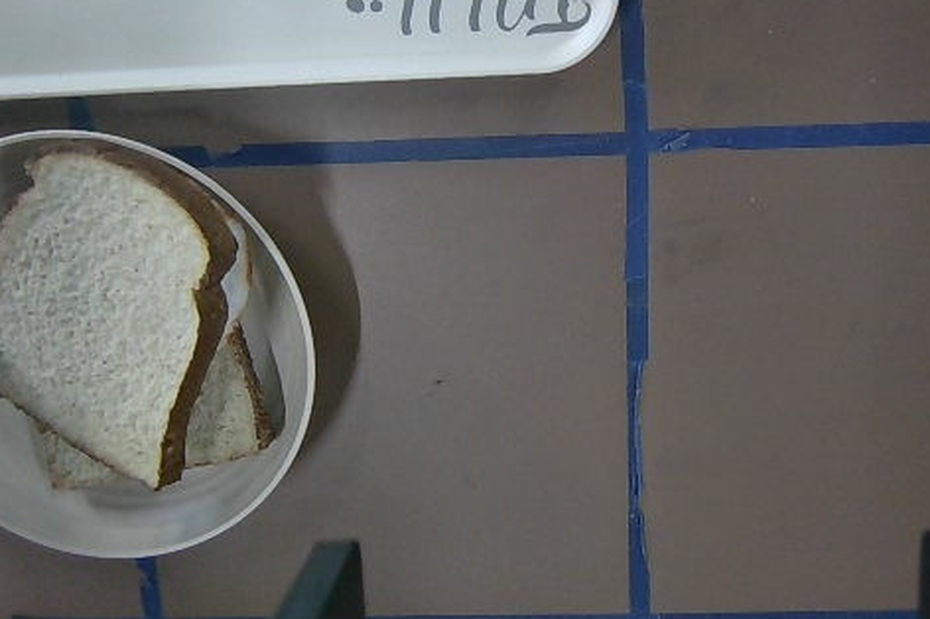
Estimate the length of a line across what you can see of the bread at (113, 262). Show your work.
True size ≈ 12.9 cm
Edge pixels: (61, 437), (146, 157)
Apparent size = √((146 - 61)² + (437 - 157)²) = 293 px
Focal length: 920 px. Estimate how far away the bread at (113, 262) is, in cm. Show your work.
Distance from the camera = focal length · true size / apparent size = 920 · 12.9 / 293 = 40.5 cm
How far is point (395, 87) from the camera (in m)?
0.395
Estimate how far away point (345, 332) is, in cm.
42.2
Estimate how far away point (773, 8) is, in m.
0.382
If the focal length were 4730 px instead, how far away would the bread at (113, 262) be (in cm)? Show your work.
Distance from the camera = focal length · true size / apparent size = 4730 · 12.9 / 293 = 208.2 cm
